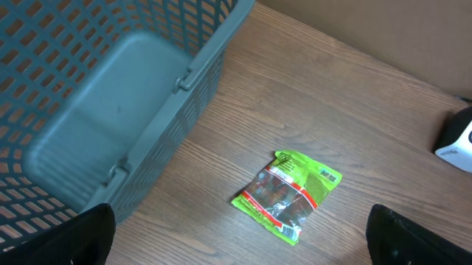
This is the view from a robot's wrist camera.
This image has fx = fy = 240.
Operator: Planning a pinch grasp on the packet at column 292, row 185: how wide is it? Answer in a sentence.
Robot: The width across the packet at column 292, row 185 works out to 11.8 cm.
